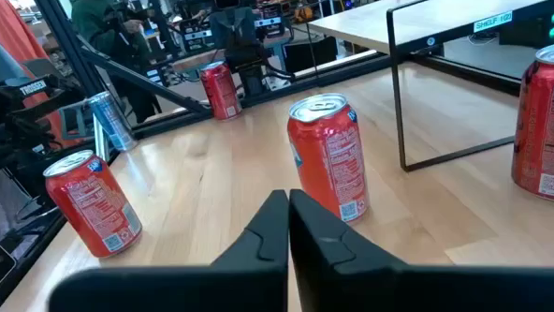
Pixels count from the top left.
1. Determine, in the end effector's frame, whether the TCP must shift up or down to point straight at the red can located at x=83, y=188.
Move the gripper down.
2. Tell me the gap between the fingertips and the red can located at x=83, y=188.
Something like 11.4in.
